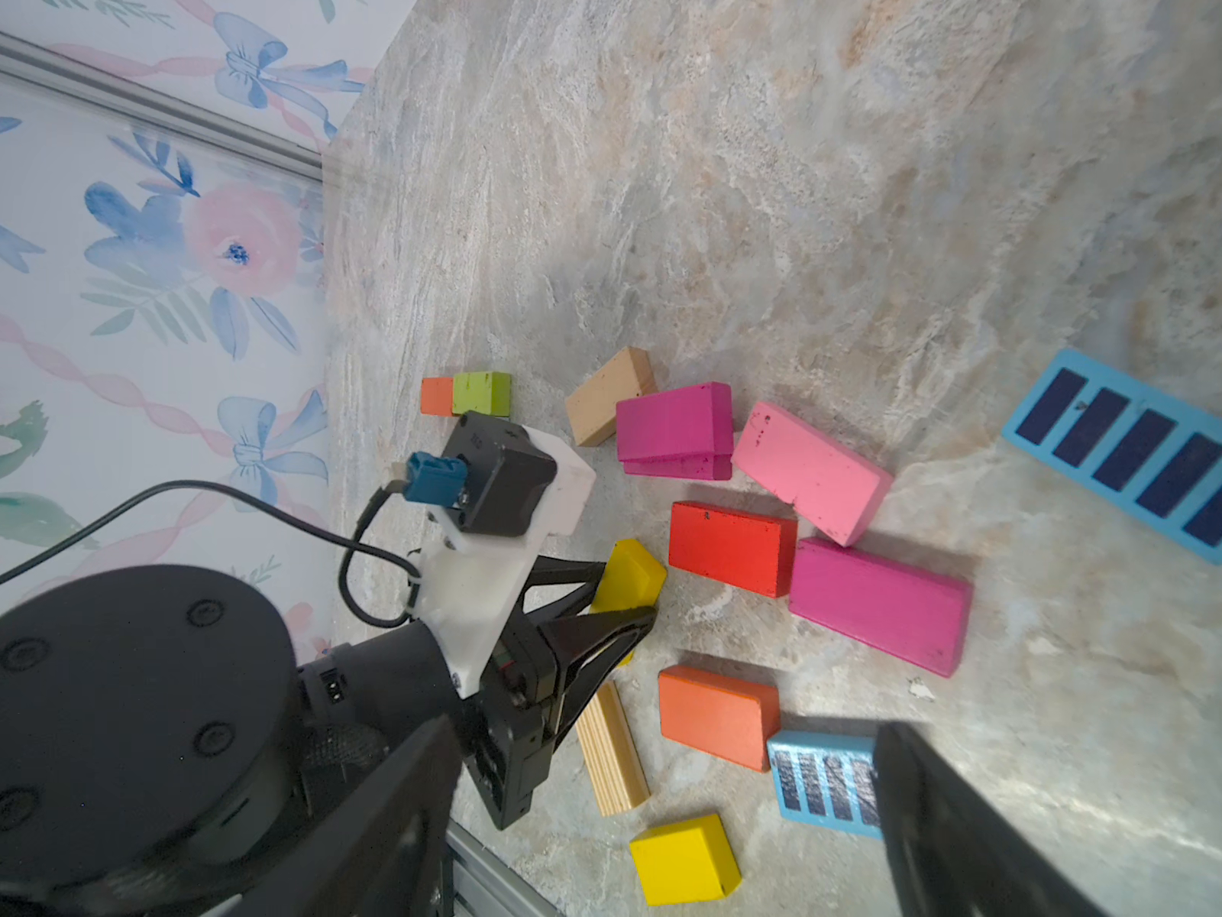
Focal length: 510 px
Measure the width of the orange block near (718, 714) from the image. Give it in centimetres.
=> Probably around 3.4 cm.
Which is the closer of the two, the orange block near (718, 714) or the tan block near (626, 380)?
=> The orange block, it seems.
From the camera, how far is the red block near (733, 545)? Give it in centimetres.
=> Somewhere near 22.9 cm.
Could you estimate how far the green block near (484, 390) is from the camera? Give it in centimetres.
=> The green block near (484, 390) sits about 37.4 cm away.
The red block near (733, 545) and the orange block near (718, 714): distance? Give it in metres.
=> roughly 0.073 m
